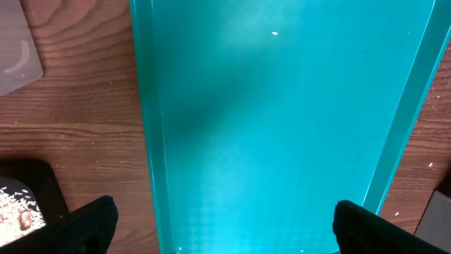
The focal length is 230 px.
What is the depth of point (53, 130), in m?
0.250
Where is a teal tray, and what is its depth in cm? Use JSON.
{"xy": [285, 82], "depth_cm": 24.4}
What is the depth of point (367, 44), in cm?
23.3
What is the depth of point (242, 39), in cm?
22.4
